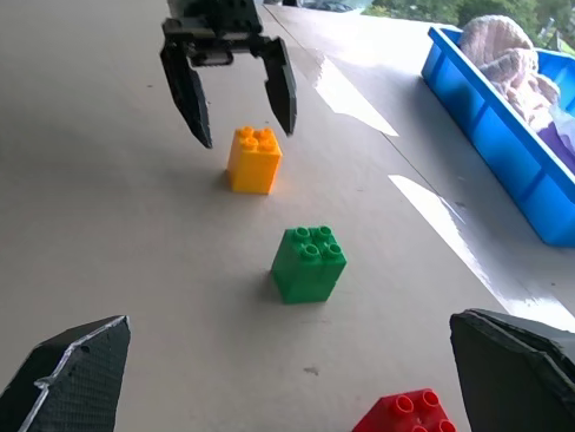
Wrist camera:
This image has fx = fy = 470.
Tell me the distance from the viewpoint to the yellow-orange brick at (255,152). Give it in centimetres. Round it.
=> 33 cm
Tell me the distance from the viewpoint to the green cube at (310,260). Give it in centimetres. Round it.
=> 26 cm
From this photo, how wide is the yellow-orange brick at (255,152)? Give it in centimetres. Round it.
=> 4 cm
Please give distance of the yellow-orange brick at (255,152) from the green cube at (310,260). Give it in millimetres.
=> 109 mm
